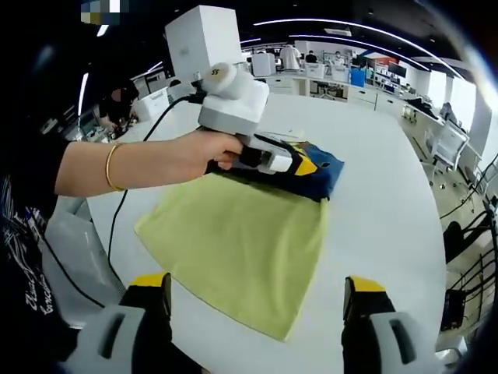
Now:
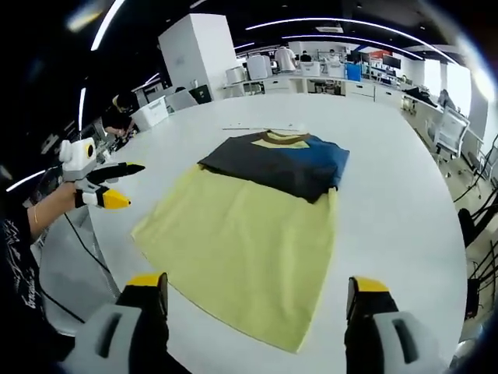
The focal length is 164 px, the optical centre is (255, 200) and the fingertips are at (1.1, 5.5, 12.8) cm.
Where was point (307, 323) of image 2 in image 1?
[294, 315]
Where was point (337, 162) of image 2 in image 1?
[331, 173]
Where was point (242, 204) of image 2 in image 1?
[241, 206]
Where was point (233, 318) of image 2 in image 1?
[229, 308]
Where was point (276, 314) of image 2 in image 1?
[268, 307]
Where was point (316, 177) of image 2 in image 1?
[310, 185]
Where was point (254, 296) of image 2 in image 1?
[248, 290]
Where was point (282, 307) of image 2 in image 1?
[274, 301]
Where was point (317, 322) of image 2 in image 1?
[303, 315]
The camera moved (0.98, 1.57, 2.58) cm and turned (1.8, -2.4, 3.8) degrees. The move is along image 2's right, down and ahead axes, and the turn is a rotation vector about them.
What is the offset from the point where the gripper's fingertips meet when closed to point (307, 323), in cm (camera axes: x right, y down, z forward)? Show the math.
In image 1: (294, 315)
Lens distortion: too large to triangulate
Depth by eye ≈ 13.6 cm
Right of the camera ≈ 5.7 cm
Down from the camera ≈ 13.5 cm
From the fingertips = (right, down, depth) - fingertips = (5.7, 13.5, 13.6) - (1.1, 5.5, 12.8) = (4.6, 8.0, 0.8) cm
Between the fingers? no
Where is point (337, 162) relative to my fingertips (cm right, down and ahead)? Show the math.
In image 1: (331, 173)
Lens distortion: too large to triangulate
Depth by eye ≈ 29.1 cm
Right of the camera ≈ 16.2 cm
Down from the camera ≈ -7.5 cm
From the fingertips = (right, down, depth) - fingertips = (16.2, -7.5, 29.1) - (1.1, 5.5, 12.8) = (15.1, -13.0, 16.3) cm
Between the fingers? no
